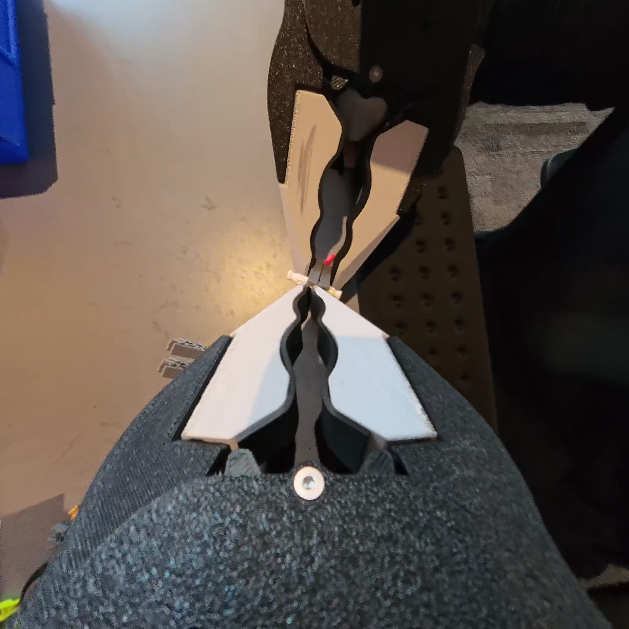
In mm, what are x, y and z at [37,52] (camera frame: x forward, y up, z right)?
(221, 220, -232)

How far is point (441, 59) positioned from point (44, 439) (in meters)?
0.345

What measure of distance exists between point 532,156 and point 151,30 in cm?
132.5

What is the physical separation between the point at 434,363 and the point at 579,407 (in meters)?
0.119

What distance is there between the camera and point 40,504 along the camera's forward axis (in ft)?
0.655

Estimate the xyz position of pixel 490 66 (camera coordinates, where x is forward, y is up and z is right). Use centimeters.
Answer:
(20.3, 19.1, 13.6)

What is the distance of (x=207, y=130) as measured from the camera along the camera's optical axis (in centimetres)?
22.6

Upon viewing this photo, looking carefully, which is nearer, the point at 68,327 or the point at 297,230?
the point at 297,230

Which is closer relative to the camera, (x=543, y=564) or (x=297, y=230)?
(x=543, y=564)

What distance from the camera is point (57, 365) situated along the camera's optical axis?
20.7cm

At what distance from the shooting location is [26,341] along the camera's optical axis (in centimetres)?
20.7

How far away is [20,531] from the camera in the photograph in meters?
0.198

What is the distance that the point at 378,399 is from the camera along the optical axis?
0.072 meters

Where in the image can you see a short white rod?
(295,276)

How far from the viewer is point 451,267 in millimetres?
209

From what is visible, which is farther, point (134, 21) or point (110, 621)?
point (134, 21)

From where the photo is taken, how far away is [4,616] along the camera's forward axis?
0.617ft

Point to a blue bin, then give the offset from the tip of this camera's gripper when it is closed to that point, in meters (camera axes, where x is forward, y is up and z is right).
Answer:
(10, 85), offset (0.037, 0.148, -0.217)

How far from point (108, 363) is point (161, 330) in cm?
4.8
